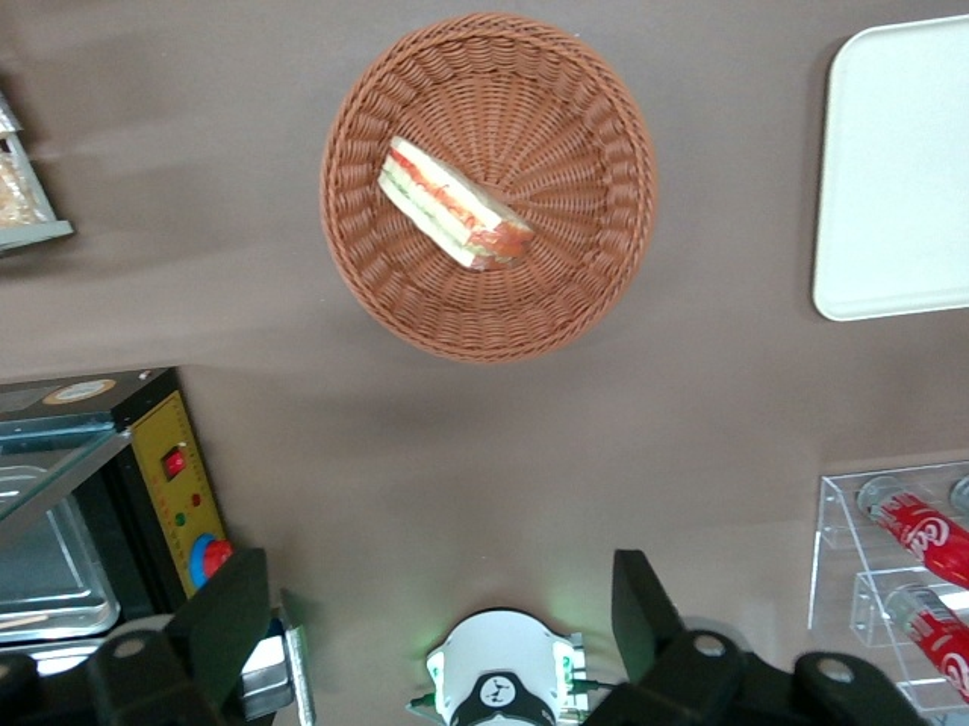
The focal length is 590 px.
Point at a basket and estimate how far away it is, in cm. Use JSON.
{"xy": [583, 280], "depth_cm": 56.2}
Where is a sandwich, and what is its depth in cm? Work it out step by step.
Location: (454, 209)
Opposite edges: (427, 237), (469, 179)
Apparent size = sqrt((469 - 427)**2 + (237 - 179)**2) = 72 px
Actual size ~ 5.8 cm
Depth = focal length * actual size / apparent size = 590 * 5.8 / 72 = 47.5 cm
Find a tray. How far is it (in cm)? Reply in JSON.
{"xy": [901, 167], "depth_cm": 55.0}
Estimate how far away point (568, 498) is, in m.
0.677
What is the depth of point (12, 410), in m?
0.534
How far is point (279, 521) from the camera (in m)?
0.689
